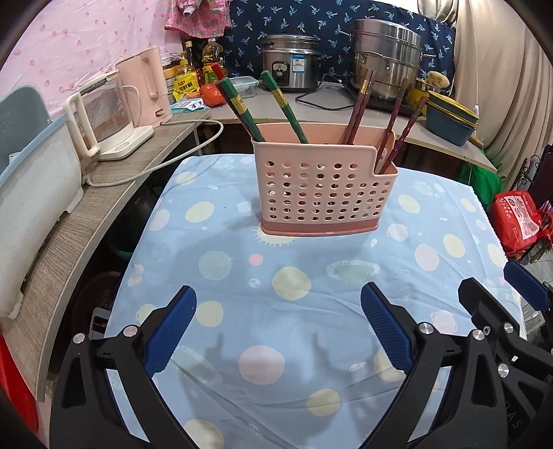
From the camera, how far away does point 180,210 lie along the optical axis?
35.2 centimetres

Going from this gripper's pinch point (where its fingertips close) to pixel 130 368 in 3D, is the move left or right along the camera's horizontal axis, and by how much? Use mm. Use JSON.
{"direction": "left", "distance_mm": 47}

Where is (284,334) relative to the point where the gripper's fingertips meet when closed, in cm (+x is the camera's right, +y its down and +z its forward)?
(0.9, 8.9, 8.4)

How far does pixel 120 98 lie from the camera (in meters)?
0.340

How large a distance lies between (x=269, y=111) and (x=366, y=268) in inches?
21.28

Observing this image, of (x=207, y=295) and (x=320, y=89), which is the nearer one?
(x=207, y=295)

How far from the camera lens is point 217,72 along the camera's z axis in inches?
5.84

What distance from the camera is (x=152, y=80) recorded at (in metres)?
0.388

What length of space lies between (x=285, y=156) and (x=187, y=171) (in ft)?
0.997

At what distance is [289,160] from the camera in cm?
22.1

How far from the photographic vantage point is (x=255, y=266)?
275mm

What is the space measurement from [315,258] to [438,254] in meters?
0.209

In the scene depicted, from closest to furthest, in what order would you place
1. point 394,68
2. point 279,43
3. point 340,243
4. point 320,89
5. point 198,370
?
1. point 198,370
2. point 340,243
3. point 394,68
4. point 279,43
5. point 320,89

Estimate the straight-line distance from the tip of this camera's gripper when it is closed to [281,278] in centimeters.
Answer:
13.7

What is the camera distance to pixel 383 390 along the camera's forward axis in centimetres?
15.7

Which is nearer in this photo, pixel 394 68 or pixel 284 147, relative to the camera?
pixel 284 147

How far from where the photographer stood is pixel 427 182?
0.396 m

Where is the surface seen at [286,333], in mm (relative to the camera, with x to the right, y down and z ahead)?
(11, 123, 215)

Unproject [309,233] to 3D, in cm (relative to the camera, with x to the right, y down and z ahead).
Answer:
(4.8, 1.3, 30.6)

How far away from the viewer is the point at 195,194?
0.379m

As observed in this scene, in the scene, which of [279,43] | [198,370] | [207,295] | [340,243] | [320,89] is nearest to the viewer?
[198,370]

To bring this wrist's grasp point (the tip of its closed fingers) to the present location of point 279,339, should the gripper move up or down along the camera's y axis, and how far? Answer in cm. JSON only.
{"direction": "down", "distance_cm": 9.3}

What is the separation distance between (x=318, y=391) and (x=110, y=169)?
55.3 centimetres

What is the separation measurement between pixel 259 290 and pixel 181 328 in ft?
0.552

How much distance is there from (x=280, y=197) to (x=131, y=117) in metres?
0.525

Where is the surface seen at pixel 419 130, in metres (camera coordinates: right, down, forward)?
(0.492, -0.322, 0.558)

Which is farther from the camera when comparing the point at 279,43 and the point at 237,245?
the point at 279,43
